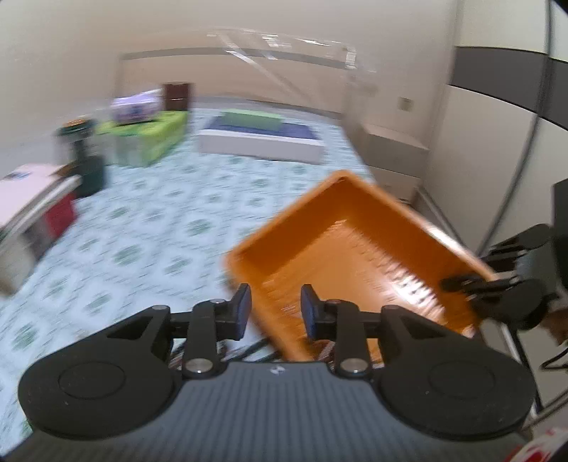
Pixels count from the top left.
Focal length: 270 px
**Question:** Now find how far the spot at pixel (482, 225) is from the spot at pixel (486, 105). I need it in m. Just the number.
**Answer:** 0.650

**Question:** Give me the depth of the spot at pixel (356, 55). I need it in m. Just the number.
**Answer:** 1.361

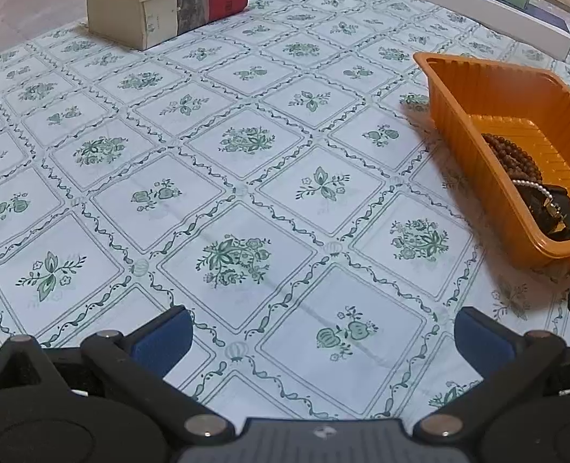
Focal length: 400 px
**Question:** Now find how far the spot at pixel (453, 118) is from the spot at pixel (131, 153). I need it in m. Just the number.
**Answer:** 0.292

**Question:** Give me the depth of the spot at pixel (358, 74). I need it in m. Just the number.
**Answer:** 0.460

